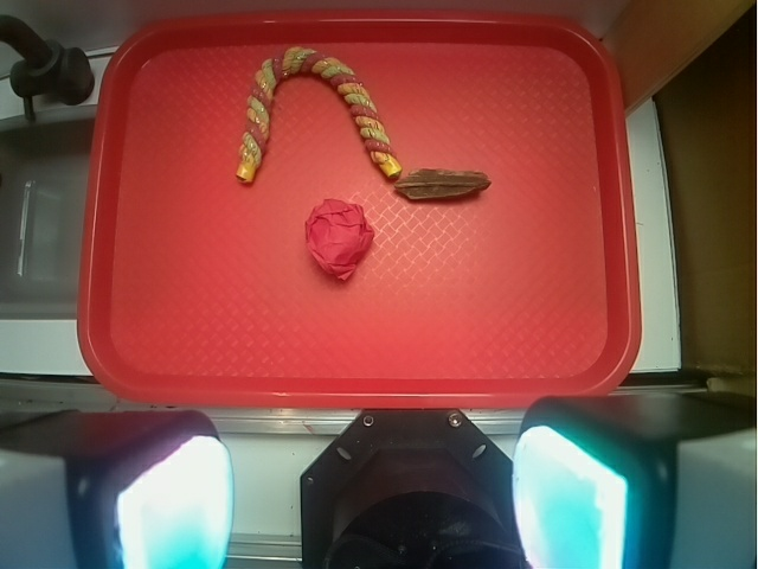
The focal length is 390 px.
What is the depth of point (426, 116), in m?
0.305
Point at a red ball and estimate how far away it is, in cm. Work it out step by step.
Location: (340, 237)
Opposite edges: (317, 265), (358, 204)
Apparent size = √((358 - 317)² + (265 - 204)²) = 73 px
Physical size ≈ 5.0 cm
Distance from the camera = focal length · physical size / apparent size = 390 · 5.0 / 73 = 26.7 cm
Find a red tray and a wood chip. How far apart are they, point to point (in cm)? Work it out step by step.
Red tray: at (533, 331), depth ≈ 29.0 cm
Wood chip: at (443, 184), depth ≈ 28.6 cm
Gap in the image plane ≈ 12.9 cm
Depth gap = 29.0 - 28.6 = 0.4 cm
Distance = √(gap in the image plane² + depth gap²) = √(12.9² + 0.4²) = 12.9 cm
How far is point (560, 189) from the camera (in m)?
0.299
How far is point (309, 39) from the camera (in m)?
0.310
